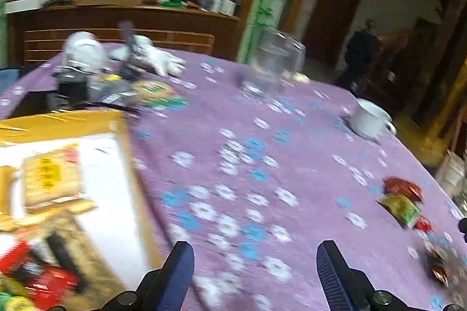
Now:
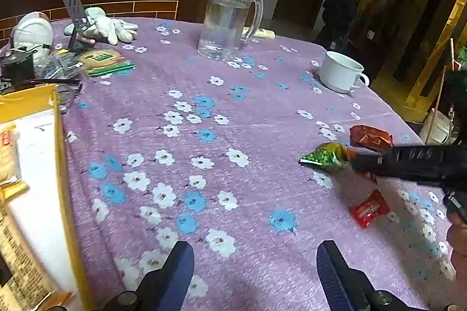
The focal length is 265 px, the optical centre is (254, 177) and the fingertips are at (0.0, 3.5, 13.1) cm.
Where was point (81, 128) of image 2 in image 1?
[146, 157]
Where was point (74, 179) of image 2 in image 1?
[144, 203]
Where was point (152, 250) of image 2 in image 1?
[227, 272]
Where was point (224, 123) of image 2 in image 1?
[273, 165]
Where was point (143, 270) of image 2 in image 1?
[222, 288]
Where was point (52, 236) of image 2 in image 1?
[125, 254]
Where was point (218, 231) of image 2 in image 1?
[274, 259]
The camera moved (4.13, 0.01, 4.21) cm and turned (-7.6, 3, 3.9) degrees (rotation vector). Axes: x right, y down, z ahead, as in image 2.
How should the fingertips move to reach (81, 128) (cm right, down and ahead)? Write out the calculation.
Same point in image 1: (146, 157)
Lens distortion: too large to triangulate
Estimated depth ≈ 23.5 cm
Right of the camera ≈ -18.4 cm
Down from the camera ≈ -5.2 cm
From the fingertips = (right, down, depth) - fingertips = (-18.4, -5.2, 23.5) - (0.0, 3.5, 13.1) = (-18.4, -8.7, 10.4) cm
Would closing now pinch that exact spot? no
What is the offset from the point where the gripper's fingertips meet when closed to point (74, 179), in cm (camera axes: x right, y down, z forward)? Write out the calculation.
Same point in image 1: (144, 203)
Lens distortion: too large to triangulate
Estimated depth ≈ 19.6 cm
Right of the camera ≈ -16.1 cm
Down from the camera ≈ 0.2 cm
From the fingertips = (right, down, depth) - fingertips = (-16.1, 0.2, 19.6) - (0.0, 3.5, 13.1) = (-16.1, -3.3, 6.5) cm
Would closing now pinch that exact spot? no
